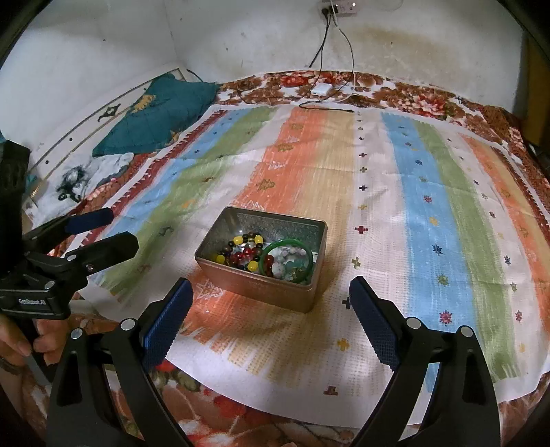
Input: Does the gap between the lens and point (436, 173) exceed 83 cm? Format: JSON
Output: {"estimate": false}
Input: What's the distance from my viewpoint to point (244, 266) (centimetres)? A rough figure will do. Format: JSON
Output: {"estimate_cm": 29}
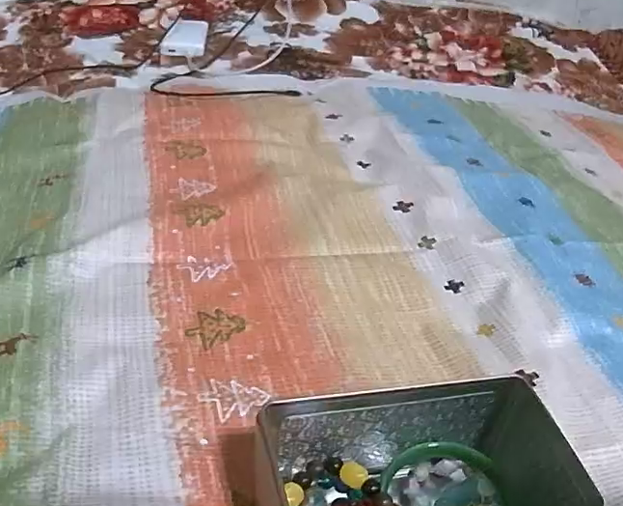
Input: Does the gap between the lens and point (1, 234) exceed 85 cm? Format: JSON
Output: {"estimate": false}
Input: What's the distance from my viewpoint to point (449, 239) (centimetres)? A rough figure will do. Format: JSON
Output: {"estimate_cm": 52}
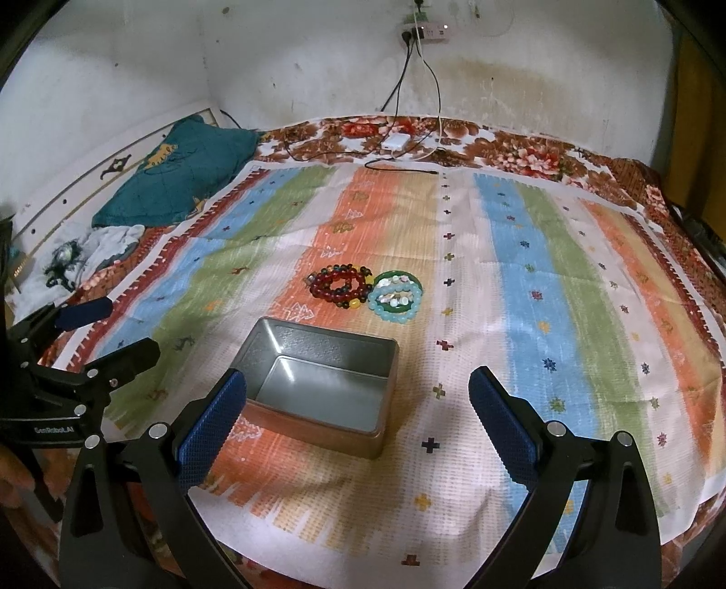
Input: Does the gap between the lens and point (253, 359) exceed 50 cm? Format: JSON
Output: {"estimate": false}
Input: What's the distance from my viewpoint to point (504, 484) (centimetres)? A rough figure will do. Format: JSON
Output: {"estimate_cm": 19}
